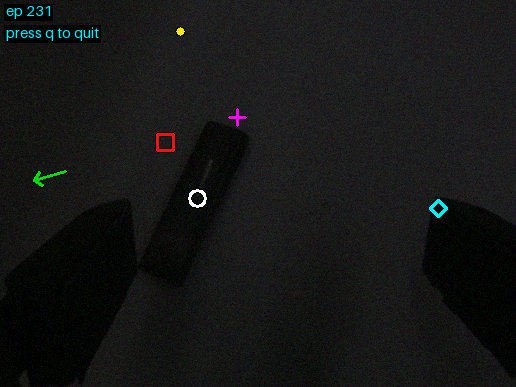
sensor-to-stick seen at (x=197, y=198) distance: 12.5 centimetres
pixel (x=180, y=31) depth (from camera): 16.6 centimetres
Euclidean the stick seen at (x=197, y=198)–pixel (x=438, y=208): 7.6 centimetres
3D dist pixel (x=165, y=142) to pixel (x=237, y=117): 3.2 centimetres
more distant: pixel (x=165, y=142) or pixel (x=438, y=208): pixel (x=165, y=142)
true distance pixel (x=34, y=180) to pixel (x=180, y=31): 9.4 centimetres
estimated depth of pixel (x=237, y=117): 14.9 centimetres
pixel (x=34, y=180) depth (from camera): 13.3 centimetres
